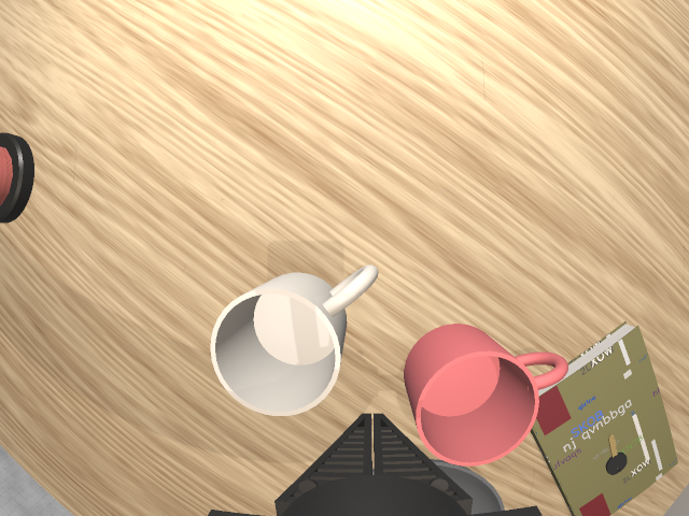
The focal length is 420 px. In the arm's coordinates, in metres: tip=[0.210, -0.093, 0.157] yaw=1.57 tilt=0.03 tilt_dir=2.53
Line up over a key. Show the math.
Key: at (615, 459)
Spot straight below the gripper: (368, 341)
Offset right in the picture ≈ 0.226 m
Offset up in the picture ≈ -0.124 m
Picture right, in the arm's axes = (cos(yaw), sin(yaw)) = (cos(1.57), sin(1.57)) = (0.001, 1.000)
Picture up, in the arm's axes = (-sin(yaw), cos(yaw)) = (-1.000, 0.001)
Move = offset right * picture right + offset up * picture up = 0.226 * (0.001, 1.000) + (-0.124) * (-1.000, 0.001) = (0.124, 0.226) m
New position = tip + move = (0.210, -0.093) + (0.124, 0.226) = (0.334, 0.133) m
Distance to move = sqrt(0.124^2 + 0.226^2) = 0.258 m
Lined up to begin with (within 0.02 m)? 0.258 >= 0.02, so no
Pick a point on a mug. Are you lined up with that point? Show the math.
Mug: at (285, 341)
Spot straight below the gripper: (368, 341)
Offset right in the picture ≈ -0.064 m
Offset up in the picture ≈ 0.001 m
Picture right, in the arm's axes = (cos(yaw), sin(yaw)) = (cos(1.57), sin(1.57)) = (0.001, 1.000)
Picture up, in the arm's axes = (-sin(yaw), cos(yaw)) = (-1.000, 0.001)
Move = offset right * picture right + offset up * picture up = -0.064 * (0.001, 1.000) + 0.001 * (-1.000, 0.001) = (-0.001, -0.064) m
New position = tip + move = (0.210, -0.093) + (-0.001, -0.064) = (0.209, -0.157) m
Distance to move = sqrt((-0.001)^2 + (-0.064)^2) = 0.064 m
Lined up (within 0.02 m)? 0.064 >= 0.02, so no
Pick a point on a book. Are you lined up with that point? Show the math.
Book: at (600, 411)
Spot straight below the gripper: (368, 341)
Offset right in the picture ≈ 0.200 m
Offset up in the picture ≈ -0.070 m
Picture right, in the arm's axes = (cos(yaw), sin(yaw)) = (cos(1.57), sin(1.57)) = (0.001, 1.000)
Picture up, in the arm's axes = (-sin(yaw), cos(yaw)) = (-1.000, 0.001)
Move = offset right * picture right + offset up * picture up = 0.200 * (0.001, 1.000) + (-0.070) * (-1.000, 0.001) = (0.070, 0.200) m
New position = tip + move = (0.210, -0.093) + (0.070, 0.200) = (0.280, 0.107) m
Distance to move = sqrt(0.070^2 + 0.200^2) = 0.212 m
Lined up (within 0.02 m)? 0.212 >= 0.02, so no
